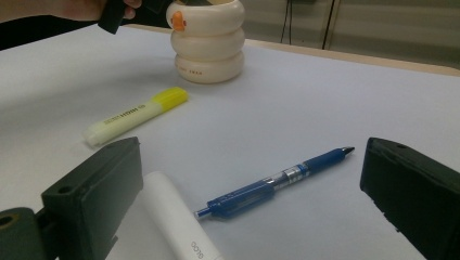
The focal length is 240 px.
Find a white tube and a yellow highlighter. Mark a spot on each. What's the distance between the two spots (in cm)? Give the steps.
White tube: pixel (176, 222), depth: about 14.8 cm
Yellow highlighter: pixel (105, 129), depth: about 23.0 cm
Offset across the image: about 10.6 cm
Depth offset = 23.0 - 14.8 = 8.2 cm
Distance = sqrt(offset across the image^2 + depth offset^2) = sqrt(10.6^2 + 8.2^2) = 13.4 cm
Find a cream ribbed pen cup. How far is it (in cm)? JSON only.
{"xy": [208, 34], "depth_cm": 28.1}
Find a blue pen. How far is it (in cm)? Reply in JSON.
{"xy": [240, 200], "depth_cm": 16.8}
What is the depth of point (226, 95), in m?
0.30
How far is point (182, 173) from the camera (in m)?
0.20
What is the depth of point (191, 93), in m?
0.31
